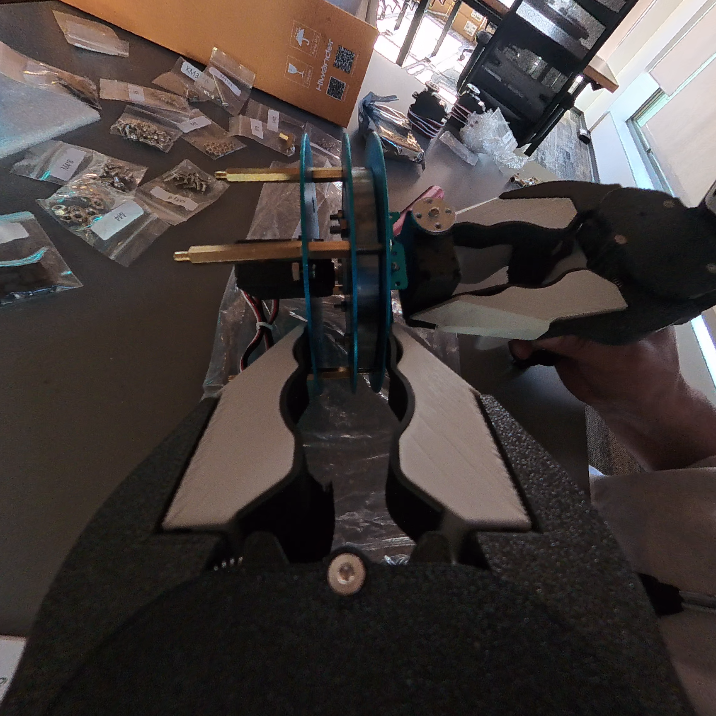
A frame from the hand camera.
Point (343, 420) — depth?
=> 197 millimeters or so.
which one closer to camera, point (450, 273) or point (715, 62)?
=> Point (450, 273) is in front.
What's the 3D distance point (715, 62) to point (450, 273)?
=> My estimate is 4592 millimeters.
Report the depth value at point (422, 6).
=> Around 1947 millimeters.
